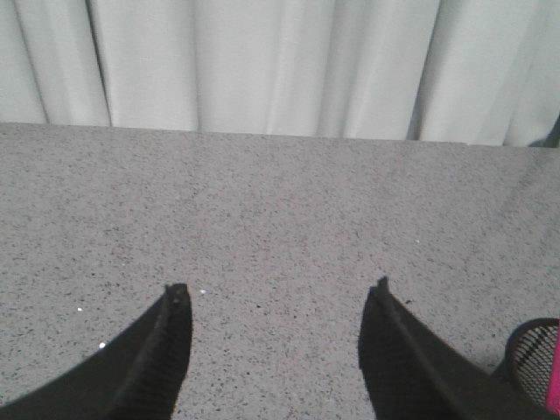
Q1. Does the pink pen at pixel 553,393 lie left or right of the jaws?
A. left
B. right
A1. B. right

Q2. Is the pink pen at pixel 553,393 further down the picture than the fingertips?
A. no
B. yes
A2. B. yes

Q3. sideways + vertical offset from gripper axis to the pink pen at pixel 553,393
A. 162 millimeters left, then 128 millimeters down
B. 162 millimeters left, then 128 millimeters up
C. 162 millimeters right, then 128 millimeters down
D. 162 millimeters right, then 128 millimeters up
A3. C. 162 millimeters right, then 128 millimeters down

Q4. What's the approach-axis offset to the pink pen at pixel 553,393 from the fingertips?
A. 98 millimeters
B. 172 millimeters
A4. A. 98 millimeters

